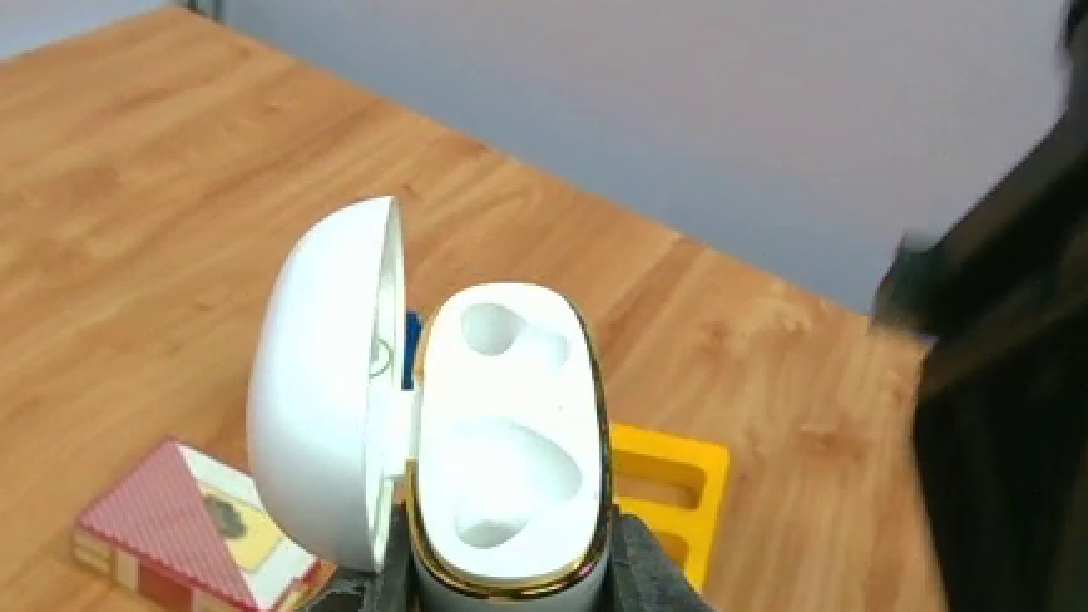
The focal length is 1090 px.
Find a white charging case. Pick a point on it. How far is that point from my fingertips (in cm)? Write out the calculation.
Where the fingertips would meet: pixel (515, 533), depth: about 14.9 cm
White charging case: pixel (480, 447), depth: about 12.4 cm
Forward = object depth - fingertip depth = 12.4 - 14.9 = -2.5 cm
Right of the fingertips: about -0.4 cm
Down from the fingertips: about -1.3 cm
Distance = sqrt(forward^2 + right^2 + down^2) = sqrt((-2.5)^2 + (-0.4)^2 + (-1.3)^2) = 2.8 cm
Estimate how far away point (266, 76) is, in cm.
80.0
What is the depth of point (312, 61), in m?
0.893
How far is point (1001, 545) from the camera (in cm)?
17.8
